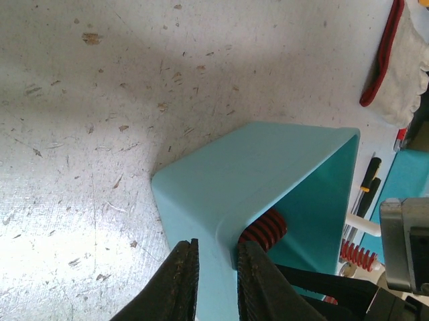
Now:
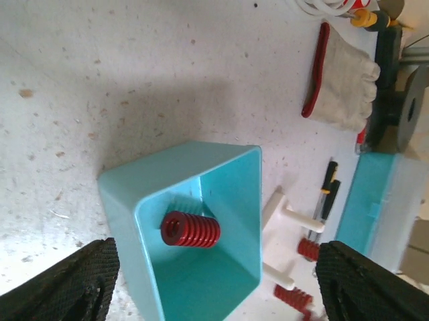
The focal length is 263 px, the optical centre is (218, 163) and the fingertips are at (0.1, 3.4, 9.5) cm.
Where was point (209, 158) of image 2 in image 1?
[306, 149]
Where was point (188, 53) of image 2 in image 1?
[272, 11]
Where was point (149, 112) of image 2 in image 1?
[225, 83]
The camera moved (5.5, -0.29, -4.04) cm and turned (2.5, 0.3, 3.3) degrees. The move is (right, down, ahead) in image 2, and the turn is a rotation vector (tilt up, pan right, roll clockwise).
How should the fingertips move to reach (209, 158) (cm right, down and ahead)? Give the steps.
Match in image 1: (306, 149)
Lens distortion: small
Corrected for the turn = (306, 149) rotated by (-2.5, -0.3, -3.3) degrees = (304, 156)
Disparity in x = 304 − 209 = 95 px
Pixels from centre = 304 − 218 = 86 px
Depth = (focal length × move right − pixels from centre × move ahead) ÷ disparity = (263 × 5.5 − 86 × (-4.04)) ÷ 95 = (1446.5 − (-347.44)) ÷ 95 = 1793.94 ÷ 95 = 18.9 cm
Right of the camera = (x − centre x) × depth ÷ focal length = (209 − 218) × 18.9 ÷ 263 = -0.6 cm
Down from the camera = (y − centre y) × depth ÷ focal length = (158 − 163) × 18.9 ÷ 263 = -0.4 cm
From the fingertips = (right, down, depth) − fingertips = (-0.6, -0.4, 18.9) − (0.1, 3.4, 9.5) = (-0.7, -3.8, 9.4) cm
Would closing now pinch that exact spot? no
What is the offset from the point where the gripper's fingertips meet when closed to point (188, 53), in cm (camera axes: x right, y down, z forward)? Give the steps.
Match in image 1: (272, 11)
Lens distortion: small
Corrected for the turn = (272, 11) rotated by (-2.5, -0.3, -3.3) degrees = (261, 23)
Disparity in x = 261 − 188 = 73 px
Pixels from centre = 261 − 218 = 43 px
Depth = (focal length × move right − pixels from centre × move ahead) ÷ disparity = (263 × 5.5 − 43 × (-4.04)) ÷ 73 = (1446.5 − (-173.72)) ÷ 73 = 1620.22 ÷ 73 = 22.2 cm
Right of the camera = (x − centre x) × depth ÷ focal length = (188 − 218) × 22.2 ÷ 263 = -2.5 cm
Down from the camera = (y − centre y) × depth ÷ focal length = (53 − 163) × 22.2 ÷ 263 = -9.3 cm
From the fingertips = (right, down, depth) − fingertips = (-2.5, -9.3, 22.2) − (0.1, 3.4, 9.5) = (-2.6, -12.7, 12.7) cm
Would closing now pinch that exact spot? no
